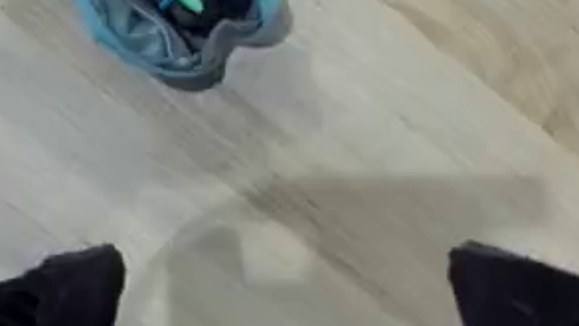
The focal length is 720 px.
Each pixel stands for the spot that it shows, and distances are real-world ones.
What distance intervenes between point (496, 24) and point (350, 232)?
145 millimetres

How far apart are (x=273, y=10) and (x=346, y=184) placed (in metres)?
0.108

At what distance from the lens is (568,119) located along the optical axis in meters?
0.420

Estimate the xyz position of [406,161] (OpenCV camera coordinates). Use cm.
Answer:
(6.7, -0.1, 41.6)

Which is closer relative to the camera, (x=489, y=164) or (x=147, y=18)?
(x=147, y=18)

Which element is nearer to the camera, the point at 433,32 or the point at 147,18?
the point at 147,18

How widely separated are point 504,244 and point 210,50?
0.200 meters

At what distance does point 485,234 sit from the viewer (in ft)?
1.368

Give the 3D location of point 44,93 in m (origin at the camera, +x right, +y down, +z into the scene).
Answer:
(-0.138, -0.039, 0.408)

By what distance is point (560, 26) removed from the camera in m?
0.421

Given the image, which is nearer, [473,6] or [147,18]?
[147,18]

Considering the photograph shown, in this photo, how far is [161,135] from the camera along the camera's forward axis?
41.1 cm

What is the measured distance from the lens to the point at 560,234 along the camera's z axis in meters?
0.419

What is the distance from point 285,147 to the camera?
1.357 feet

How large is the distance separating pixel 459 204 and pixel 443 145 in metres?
0.035

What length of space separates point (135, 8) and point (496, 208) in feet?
0.747

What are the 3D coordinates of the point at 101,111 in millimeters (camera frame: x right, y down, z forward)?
(-106, -29, 410)

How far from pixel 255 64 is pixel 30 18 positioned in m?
0.128

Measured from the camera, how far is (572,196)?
16.51 inches

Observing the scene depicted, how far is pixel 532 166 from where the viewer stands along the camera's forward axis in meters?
0.419

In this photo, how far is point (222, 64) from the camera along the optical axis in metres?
0.400
